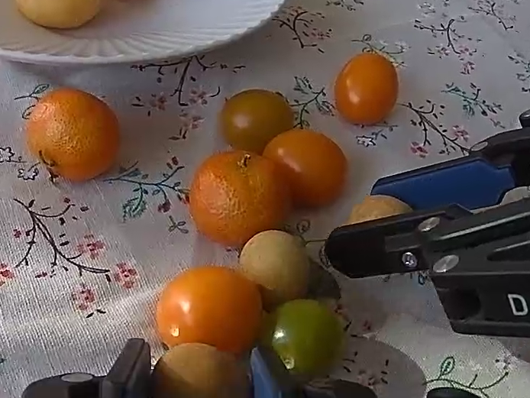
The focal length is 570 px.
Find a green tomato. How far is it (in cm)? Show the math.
Position in the image: (305, 336)
Opposite edges: (278, 305), (335, 366)
Span in the image = sqrt((335 - 278)^2 + (366 - 305)^2) = 83 px
Real span: about 2.7 cm
Distance = focal length * real span / span in the image = 570 * 2.7 / 83 = 18.5 cm
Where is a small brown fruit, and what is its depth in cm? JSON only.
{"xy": [202, 387], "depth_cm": 14.0}
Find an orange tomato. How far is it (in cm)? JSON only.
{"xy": [210, 309], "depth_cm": 17.1}
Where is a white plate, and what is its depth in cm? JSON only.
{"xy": [218, 8], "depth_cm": 28.1}
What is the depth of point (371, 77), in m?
0.253
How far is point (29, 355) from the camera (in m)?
0.175
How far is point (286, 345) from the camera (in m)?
0.172
